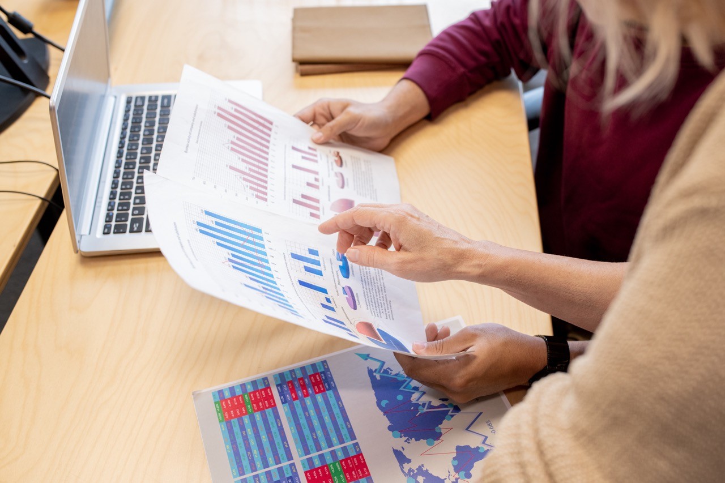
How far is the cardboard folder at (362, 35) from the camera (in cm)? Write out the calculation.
Opposite edges: (292, 41), (431, 37)
True span ≈ 27.3 cm
Apparent span = sqrt((431 - 292)^2 + (41 - 37)^2) = 139 px
Focal length ≈ 600 px
Distance = focal length * true span / apparent span = 600 * 27.3 / 139 = 117.8 cm
